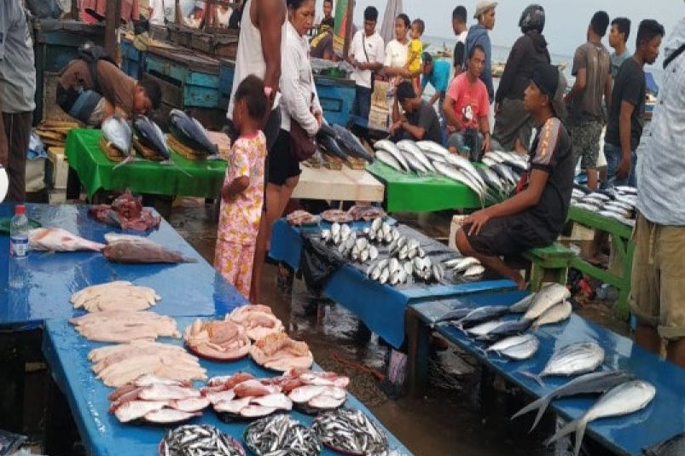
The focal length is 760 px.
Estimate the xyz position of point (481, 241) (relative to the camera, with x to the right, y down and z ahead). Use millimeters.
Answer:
(1134, 111, 6286)

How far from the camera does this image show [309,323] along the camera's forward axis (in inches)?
257

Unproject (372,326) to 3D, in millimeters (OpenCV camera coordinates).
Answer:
(214, 718, 5530)

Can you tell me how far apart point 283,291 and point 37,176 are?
8.93ft

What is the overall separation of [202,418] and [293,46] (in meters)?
4.01

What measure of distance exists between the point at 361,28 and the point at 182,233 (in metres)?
6.92

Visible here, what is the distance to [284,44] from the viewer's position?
610cm

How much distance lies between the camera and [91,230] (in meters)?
5.10

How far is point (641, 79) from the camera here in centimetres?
881

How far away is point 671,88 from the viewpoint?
189 inches

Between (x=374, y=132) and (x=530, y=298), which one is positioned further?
(x=374, y=132)

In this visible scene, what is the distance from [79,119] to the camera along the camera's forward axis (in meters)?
7.85

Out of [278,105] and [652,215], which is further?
[278,105]

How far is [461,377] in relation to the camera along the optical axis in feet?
19.5

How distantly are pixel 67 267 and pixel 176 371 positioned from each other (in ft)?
5.05

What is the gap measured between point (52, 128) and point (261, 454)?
276 inches

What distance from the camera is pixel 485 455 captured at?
4843 mm

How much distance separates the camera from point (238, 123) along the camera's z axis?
17.6ft

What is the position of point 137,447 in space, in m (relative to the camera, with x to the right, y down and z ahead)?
(-0.73, 0.78, 2.66)

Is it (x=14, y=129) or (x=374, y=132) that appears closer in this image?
(x=14, y=129)

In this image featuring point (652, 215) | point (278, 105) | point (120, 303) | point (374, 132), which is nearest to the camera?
point (120, 303)

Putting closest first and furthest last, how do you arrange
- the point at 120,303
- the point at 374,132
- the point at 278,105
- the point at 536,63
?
the point at 120,303 → the point at 278,105 → the point at 536,63 → the point at 374,132

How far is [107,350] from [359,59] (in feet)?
34.5
